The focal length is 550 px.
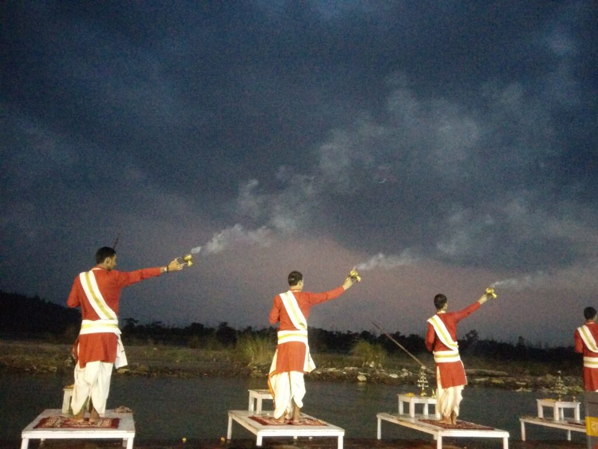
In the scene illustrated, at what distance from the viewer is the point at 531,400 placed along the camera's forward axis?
18.0 m

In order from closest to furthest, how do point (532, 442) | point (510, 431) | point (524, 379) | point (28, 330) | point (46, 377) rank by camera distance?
point (532, 442) → point (510, 431) → point (46, 377) → point (524, 379) → point (28, 330)

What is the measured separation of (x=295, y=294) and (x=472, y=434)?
2782mm

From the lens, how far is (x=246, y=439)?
735 centimetres

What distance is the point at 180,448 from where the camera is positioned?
6.32 m

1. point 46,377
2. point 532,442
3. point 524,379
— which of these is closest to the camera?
point 532,442

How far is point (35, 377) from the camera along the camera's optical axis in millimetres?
15773

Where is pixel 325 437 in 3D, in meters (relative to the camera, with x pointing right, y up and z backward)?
(0.38, -3.04, -7.83)

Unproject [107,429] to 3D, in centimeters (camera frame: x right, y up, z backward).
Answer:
(-189, -202, -540)

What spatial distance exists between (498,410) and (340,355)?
47.2ft

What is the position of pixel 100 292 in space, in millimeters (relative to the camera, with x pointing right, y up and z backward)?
(-2233, -764, -6164)

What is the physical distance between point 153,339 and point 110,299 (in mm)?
30794

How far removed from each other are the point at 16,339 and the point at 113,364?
26.6m

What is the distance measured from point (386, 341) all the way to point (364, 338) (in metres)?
22.0

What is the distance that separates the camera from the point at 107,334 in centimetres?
618

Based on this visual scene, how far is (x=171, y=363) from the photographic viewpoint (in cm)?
2192

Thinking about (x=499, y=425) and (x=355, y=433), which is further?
(x=499, y=425)

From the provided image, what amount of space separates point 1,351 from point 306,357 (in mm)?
17056

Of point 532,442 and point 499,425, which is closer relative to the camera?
point 532,442

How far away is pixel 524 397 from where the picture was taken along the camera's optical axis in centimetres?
1892

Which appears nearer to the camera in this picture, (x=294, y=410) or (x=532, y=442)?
(x=294, y=410)

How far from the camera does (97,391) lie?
6133 mm

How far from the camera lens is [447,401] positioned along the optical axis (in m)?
7.76
